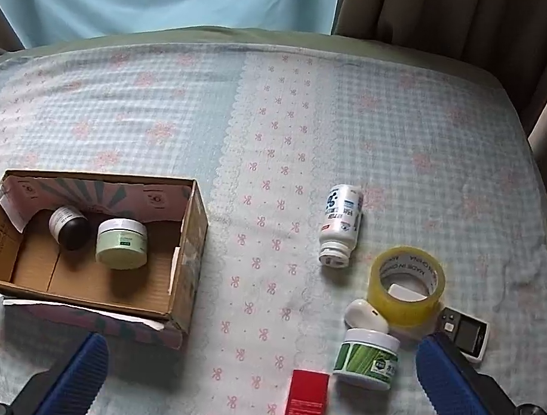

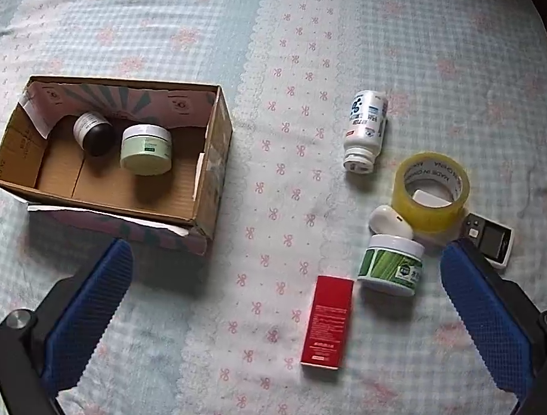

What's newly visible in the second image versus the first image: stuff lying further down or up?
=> down
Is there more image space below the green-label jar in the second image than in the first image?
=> yes
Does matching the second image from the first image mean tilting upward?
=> no
